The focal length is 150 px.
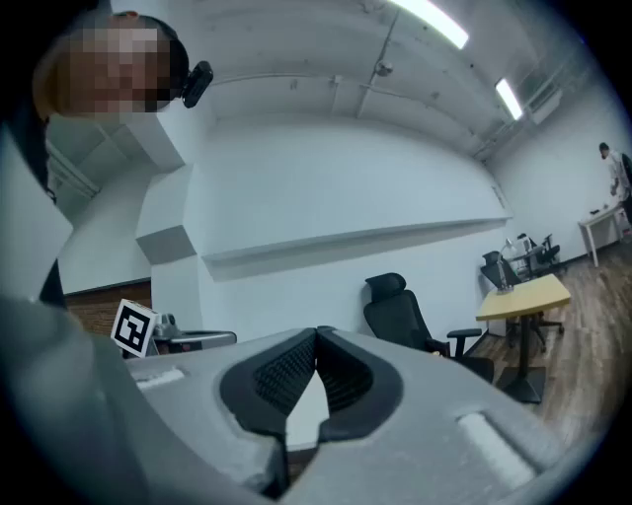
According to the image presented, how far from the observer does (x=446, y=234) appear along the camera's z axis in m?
1.335

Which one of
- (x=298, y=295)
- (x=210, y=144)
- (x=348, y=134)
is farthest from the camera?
(x=348, y=134)

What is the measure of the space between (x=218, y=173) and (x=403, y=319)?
5.798ft

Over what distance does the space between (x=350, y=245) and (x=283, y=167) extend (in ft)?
2.672

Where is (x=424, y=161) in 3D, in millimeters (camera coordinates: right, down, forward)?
(1316, -1128, 1423)

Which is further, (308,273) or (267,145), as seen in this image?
(267,145)

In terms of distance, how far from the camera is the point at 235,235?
2.862ft

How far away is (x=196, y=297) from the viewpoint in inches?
27.57

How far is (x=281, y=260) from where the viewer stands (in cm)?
102.9

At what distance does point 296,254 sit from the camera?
1.054 meters

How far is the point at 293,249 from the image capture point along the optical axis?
3.493 feet

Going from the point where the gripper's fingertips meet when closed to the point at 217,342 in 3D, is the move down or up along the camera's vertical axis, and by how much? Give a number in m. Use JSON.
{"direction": "down", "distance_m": 0.082}

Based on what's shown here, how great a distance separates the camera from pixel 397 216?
108.2 centimetres

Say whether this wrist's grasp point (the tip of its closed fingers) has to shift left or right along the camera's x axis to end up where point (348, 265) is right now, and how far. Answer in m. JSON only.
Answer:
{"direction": "right", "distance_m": 0.237}

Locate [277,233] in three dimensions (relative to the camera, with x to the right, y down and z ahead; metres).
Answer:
(-0.245, -0.123, 0.912)

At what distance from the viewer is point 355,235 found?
42.12 inches

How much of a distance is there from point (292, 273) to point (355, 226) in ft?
1.774

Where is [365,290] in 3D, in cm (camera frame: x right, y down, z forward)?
(35.8, 27.6, 104.3)

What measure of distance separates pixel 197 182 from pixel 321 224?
0.932 meters

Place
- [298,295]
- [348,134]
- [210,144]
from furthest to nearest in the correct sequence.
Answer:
[348,134] > [210,144] > [298,295]

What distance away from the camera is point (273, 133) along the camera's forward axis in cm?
119.5

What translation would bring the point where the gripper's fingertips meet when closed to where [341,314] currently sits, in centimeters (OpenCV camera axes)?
(17.4, 37.0, 86.7)

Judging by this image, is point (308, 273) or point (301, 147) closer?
point (308, 273)

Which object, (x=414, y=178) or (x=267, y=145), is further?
(x=414, y=178)

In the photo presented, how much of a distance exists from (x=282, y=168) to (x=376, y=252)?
39.60 inches

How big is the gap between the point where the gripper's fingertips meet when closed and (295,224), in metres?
0.881

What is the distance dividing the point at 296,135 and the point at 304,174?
551mm
